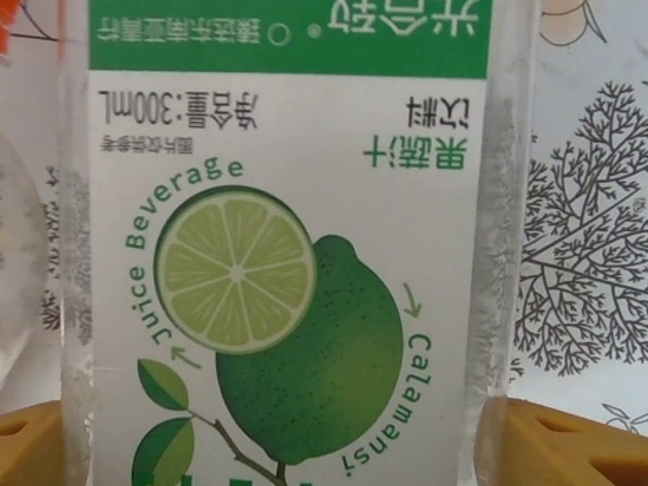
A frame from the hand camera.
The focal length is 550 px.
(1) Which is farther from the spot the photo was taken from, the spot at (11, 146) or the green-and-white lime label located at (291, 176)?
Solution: The spot at (11, 146)
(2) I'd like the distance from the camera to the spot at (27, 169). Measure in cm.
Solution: About 11 cm
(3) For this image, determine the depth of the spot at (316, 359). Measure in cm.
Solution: About 7 cm
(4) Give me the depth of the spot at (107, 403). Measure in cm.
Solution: About 7 cm
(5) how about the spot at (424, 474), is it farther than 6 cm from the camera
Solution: Yes
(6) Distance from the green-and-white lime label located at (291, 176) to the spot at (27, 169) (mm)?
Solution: About 70 mm
